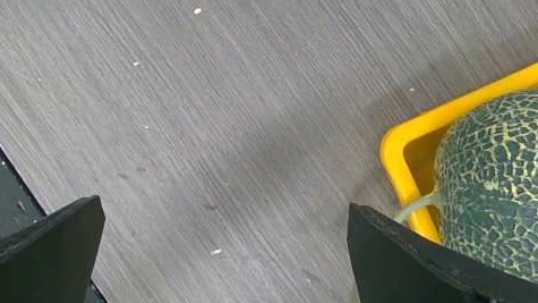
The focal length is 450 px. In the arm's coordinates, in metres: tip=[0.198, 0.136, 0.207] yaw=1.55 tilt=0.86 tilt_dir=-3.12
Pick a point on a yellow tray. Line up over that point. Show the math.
Yellow tray: pixel (406, 174)
Spot straight below the gripper: (239, 179)
Offset right in the image ≈ 0.106 m
Offset up in the image ≈ 0.008 m
Image right, in the arm's axes = (cos(yaw), sin(yaw)) = (cos(1.55), sin(1.55)) = (0.021, 1.000)
Image up, in the arm's axes = (-sin(yaw), cos(yaw)) = (-1.000, 0.021)
Move = offset right × image right + offset up × image up = 0.106 × (0.021, 1.000) + 0.008 × (-1.000, 0.021) = (-0.006, 0.106) m
Target = tip + move = (0.198, 0.136) + (-0.006, 0.106) = (0.192, 0.242) m
Distance to move = √((-0.006)² + 0.106²) = 0.106 m
Lined up already (within 0.02 m)? 0.106 ≥ 0.02, so no
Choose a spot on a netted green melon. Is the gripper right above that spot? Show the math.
Netted green melon: pixel (512, 194)
Spot straight below the gripper: (239, 179)
Offset right in the image ≈ 0.129 m
Offset up in the image ≈ 0.002 m
Image right, in the arm's axes = (cos(yaw), sin(yaw)) = (cos(1.55), sin(1.55)) = (0.021, 1.000)
Image up, in the arm's axes = (-sin(yaw), cos(yaw)) = (-1.000, 0.021)
Move = offset right × image right + offset up × image up = 0.129 × (0.021, 1.000) + 0.002 × (-1.000, 0.021) = (0.001, 0.129) m
Target = tip + move = (0.198, 0.136) + (0.001, 0.129) = (0.199, 0.265) m
Distance to move = √(0.001² + 0.129²) = 0.129 m
Lined up (within 0.02 m)? 0.129 ≥ 0.02, so no
